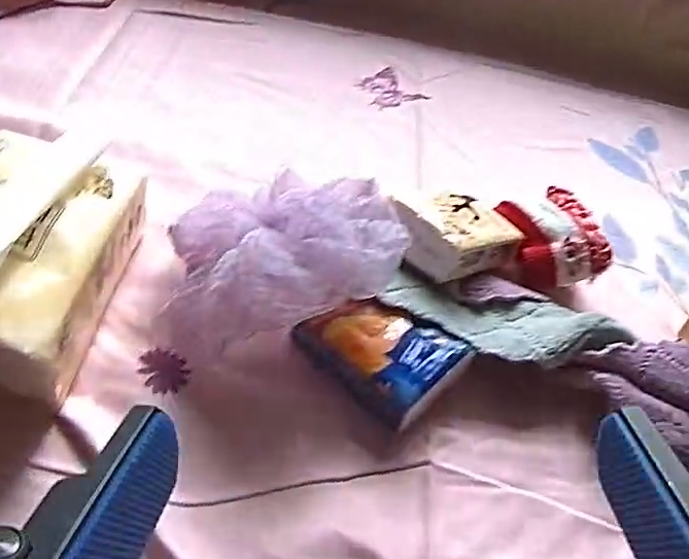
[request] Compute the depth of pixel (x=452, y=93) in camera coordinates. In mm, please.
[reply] 483 mm.
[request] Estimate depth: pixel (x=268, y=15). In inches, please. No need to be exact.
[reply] 20 in.
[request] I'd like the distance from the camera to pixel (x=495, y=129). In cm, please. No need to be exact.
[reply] 46 cm.
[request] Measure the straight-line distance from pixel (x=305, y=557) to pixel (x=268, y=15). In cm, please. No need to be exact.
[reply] 44 cm.
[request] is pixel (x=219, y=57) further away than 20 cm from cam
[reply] Yes.
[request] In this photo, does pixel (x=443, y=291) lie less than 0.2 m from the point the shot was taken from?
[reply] No.
